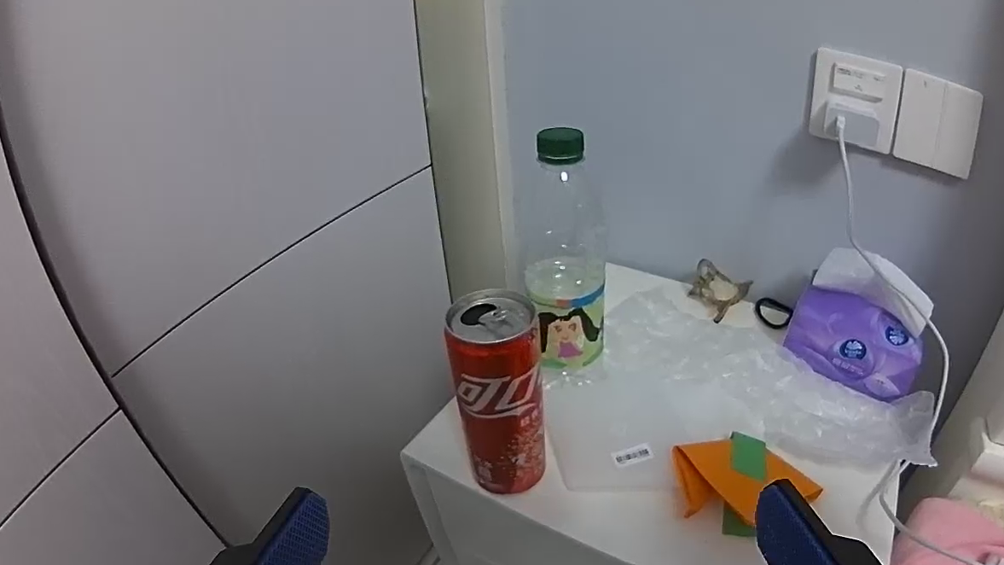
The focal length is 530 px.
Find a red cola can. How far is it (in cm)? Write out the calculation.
Position in the image: (496, 394)
Edge pixels: (455, 394), (541, 389)
Apparent span = sqrt((541 - 455)^2 + (394 - 389)^2) = 86 px
Actual span: about 5.3 cm
Distance = focal length * actual span / apparent span = 530 * 5.3 / 86 = 32.7 cm
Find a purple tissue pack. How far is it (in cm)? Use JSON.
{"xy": [857, 347], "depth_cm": 41.3}
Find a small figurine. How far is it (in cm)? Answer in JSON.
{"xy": [716, 292], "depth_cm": 52.0}
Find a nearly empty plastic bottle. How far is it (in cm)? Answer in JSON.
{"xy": [565, 266], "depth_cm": 37.8}
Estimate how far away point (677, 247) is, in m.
0.57
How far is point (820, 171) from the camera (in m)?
0.45
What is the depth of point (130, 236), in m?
0.29
